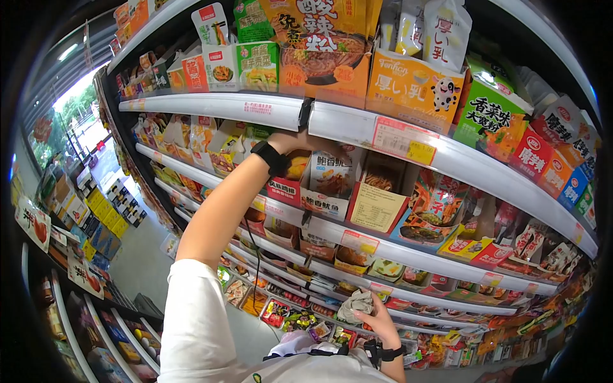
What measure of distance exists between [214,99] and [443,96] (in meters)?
0.316

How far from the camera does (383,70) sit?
0.525 ft

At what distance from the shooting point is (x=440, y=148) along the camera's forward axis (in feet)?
0.564

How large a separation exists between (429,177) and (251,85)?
12.11 inches

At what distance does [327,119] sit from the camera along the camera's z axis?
0.210 metres

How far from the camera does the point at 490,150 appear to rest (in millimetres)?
147

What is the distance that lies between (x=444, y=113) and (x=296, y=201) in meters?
0.294

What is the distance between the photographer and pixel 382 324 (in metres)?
0.334

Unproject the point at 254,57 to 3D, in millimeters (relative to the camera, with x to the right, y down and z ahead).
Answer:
(-74, -177, 206)

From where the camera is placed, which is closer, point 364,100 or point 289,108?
point 364,100

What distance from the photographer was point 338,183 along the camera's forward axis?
375mm

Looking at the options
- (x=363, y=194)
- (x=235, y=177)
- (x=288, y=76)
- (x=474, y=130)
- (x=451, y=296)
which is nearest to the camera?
(x=474, y=130)

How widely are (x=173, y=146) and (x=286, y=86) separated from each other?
17.60 inches

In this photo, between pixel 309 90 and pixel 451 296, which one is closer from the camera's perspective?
pixel 309 90

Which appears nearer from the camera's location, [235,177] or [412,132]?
[412,132]

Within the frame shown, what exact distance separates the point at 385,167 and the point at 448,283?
1.331 ft

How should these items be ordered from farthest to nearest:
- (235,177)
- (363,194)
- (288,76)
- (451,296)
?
(451,296)
(363,194)
(235,177)
(288,76)

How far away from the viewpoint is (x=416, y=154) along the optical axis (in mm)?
185

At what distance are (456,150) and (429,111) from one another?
0.169 feet

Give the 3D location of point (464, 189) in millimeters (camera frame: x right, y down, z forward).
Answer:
(262, -3, 261)

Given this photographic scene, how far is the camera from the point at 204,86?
10.44 inches

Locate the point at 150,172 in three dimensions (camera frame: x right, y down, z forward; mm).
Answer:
(-846, -104, 775)

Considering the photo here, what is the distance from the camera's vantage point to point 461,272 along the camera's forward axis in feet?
0.962
